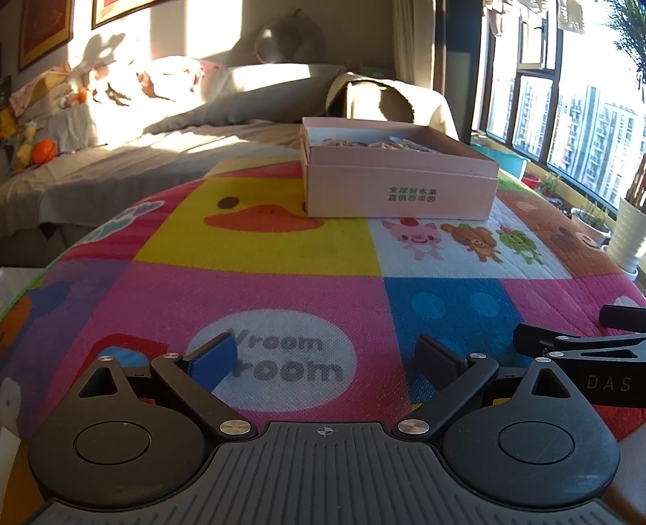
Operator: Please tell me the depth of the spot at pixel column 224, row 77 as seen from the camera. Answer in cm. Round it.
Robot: 109 centimeters.
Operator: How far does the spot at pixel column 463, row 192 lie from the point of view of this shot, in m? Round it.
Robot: 0.27 meters.
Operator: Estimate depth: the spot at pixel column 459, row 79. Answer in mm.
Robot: 1017 millimeters.
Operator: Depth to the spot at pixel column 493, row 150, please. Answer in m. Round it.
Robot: 1.18 meters.
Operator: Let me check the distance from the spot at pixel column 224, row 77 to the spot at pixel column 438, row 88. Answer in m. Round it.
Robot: 0.90 meters.
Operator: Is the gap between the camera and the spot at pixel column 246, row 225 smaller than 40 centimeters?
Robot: Yes.
